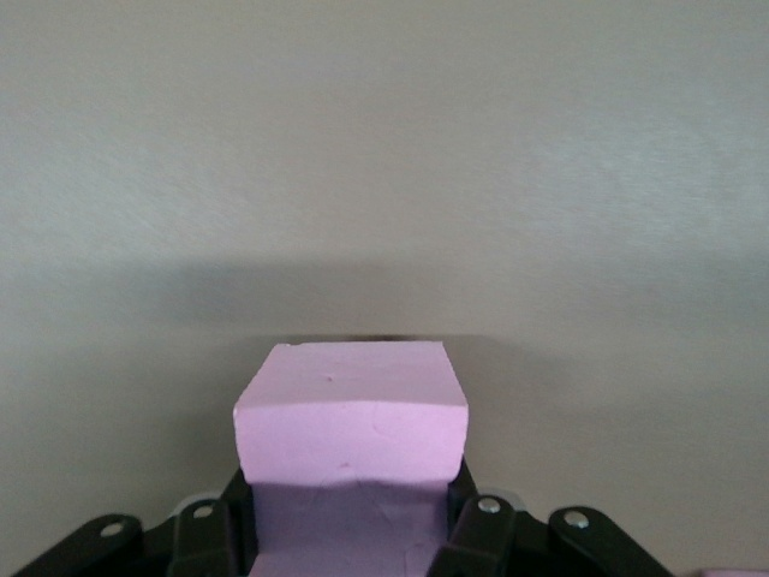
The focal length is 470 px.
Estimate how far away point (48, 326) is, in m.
0.232
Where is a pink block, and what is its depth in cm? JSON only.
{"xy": [351, 429], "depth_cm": 11.9}
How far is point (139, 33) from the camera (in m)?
0.209
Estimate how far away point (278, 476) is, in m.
0.122
